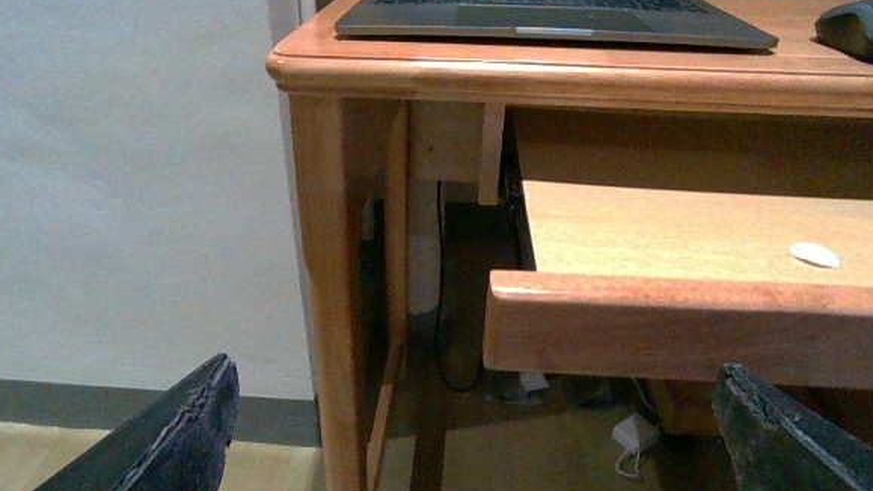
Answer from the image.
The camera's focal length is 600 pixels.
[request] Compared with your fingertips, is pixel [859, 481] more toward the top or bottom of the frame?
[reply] Pixel [859, 481] is closer to the bottom edge than the fingertips.
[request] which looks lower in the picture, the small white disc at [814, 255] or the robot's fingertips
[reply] In the picture, the robot's fingertips appear lower than the small white disc at [814, 255].
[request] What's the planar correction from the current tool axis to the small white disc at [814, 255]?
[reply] To center the small white disc at [814, 255] on the tool axis, the gripper moves 21.1cm to the right and 9.7cm down.
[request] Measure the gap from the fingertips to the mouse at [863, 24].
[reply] About 43.8cm straight-line.
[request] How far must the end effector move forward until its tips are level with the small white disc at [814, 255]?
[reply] Close to 21.0cm.
